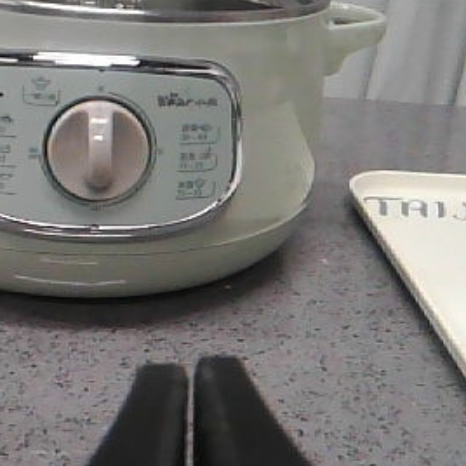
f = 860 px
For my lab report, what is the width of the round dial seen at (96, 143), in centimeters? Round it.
~4 centimeters
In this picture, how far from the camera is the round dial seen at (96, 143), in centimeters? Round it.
~31 centimeters
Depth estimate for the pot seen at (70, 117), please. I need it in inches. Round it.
~13 inches
